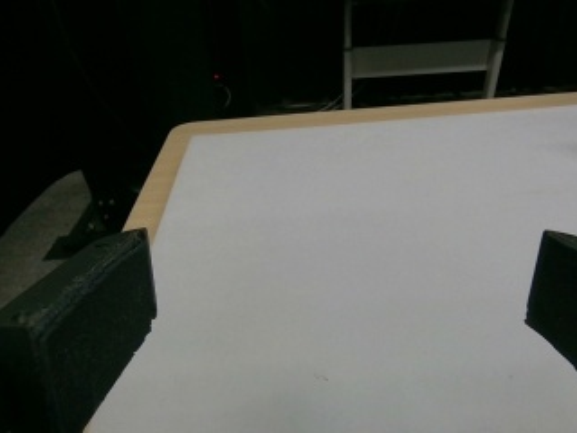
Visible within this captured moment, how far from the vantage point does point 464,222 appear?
24.8 centimetres

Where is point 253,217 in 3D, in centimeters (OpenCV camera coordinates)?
(-2.4, 0.1, 27.6)

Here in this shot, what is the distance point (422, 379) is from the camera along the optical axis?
0.538 ft

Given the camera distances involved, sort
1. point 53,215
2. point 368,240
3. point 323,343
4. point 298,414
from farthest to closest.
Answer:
point 53,215 → point 368,240 → point 323,343 → point 298,414

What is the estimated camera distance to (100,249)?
8.0cm

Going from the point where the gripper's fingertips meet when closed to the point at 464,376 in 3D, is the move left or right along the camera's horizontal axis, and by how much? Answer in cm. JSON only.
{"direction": "right", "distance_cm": 6.0}

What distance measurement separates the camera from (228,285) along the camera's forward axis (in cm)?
22.3

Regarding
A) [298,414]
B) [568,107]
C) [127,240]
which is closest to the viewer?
[127,240]

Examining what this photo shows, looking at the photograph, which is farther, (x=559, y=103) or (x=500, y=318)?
(x=559, y=103)

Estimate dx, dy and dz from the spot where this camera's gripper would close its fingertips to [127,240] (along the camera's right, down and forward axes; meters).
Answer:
(-0.049, -0.002, -0.029)

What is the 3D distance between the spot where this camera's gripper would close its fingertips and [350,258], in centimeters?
12.2

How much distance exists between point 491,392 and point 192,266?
170 millimetres

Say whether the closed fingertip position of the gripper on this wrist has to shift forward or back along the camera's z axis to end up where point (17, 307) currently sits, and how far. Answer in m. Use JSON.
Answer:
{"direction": "back", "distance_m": 0.054}

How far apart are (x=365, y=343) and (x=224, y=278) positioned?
8.9cm

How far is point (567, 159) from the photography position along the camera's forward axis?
0.988 feet

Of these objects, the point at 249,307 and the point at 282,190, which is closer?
the point at 249,307

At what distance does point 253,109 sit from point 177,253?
1.746m

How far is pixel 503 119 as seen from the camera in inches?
14.60

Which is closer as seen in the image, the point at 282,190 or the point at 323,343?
the point at 323,343

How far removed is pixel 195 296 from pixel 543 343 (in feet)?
0.570

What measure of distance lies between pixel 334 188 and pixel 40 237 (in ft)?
4.806

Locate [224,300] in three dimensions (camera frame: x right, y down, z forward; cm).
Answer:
(-3.5, 4.6, 21.5)

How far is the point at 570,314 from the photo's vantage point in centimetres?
7.9

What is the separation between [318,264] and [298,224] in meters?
0.042

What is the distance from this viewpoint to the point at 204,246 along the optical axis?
0.836 ft

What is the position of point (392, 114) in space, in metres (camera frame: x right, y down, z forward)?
(0.109, -0.107, 0.407)

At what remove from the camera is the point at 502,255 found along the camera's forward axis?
0.722 feet
